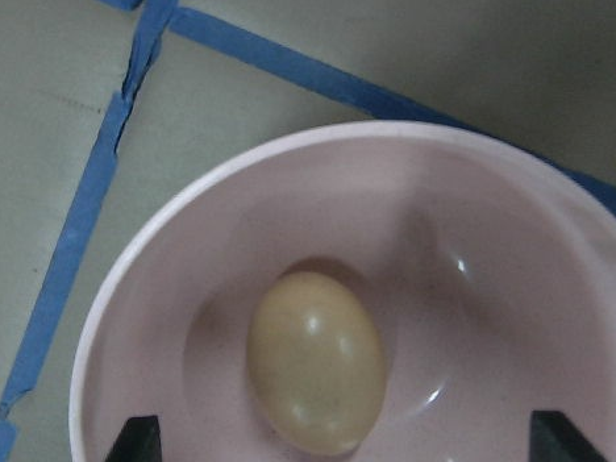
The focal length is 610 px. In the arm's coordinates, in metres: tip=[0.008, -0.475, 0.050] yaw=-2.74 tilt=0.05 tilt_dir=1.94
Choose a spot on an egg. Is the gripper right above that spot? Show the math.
Egg: pixel (313, 348)
Spot straight below the gripper: (334, 393)
Error right in the image ~ -0.006 m
Error up in the image ~ 0.014 m
Image right, in the arm's axes = (cos(yaw), sin(yaw)) = (cos(-2.74), sin(-2.74)) = (-0.920, -0.391)
Image up, in the arm's axes = (-sin(yaw), cos(yaw)) = (0.391, -0.920)
Move = error right * image right + error up * image up = -0.006 * (-0.920, -0.391) + 0.014 * (0.391, -0.920) = (0.011, -0.011) m
Goal = tip + move = (0.008, -0.475) + (0.011, -0.011) = (0.019, -0.486) m
Length of the move = sqrt(0.011**2 + (-0.011)**2) = 0.016 m
Lined up (within 0.02 m)? 0.016 < 0.02, so yes
